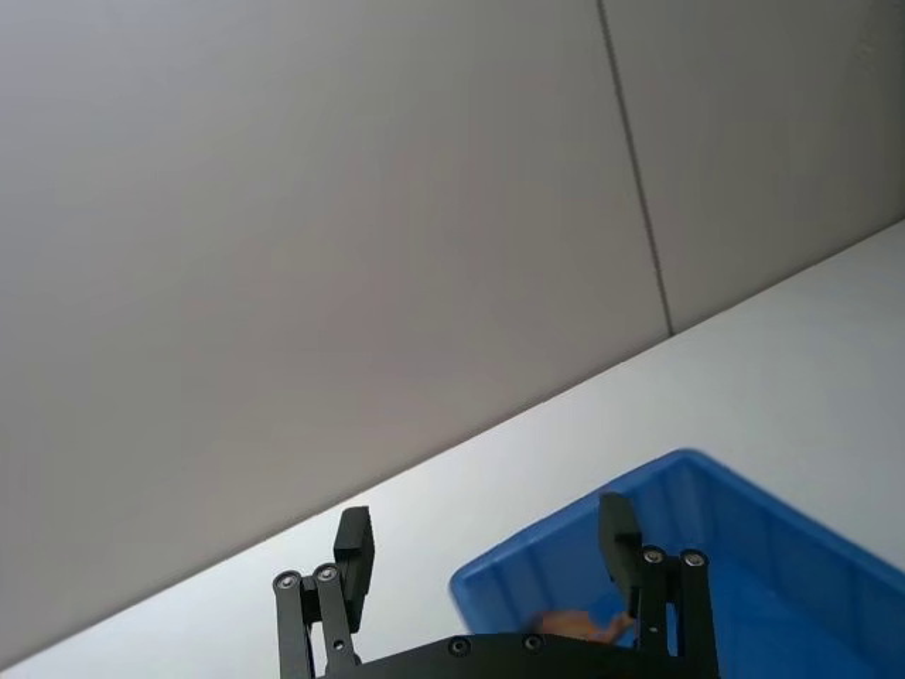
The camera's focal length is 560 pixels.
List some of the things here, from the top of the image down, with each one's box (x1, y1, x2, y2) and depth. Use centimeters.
blue plastic bin: [451, 450, 905, 679]; 30.6 cm
orange-brown object: [537, 611, 634, 644]; 30.4 cm

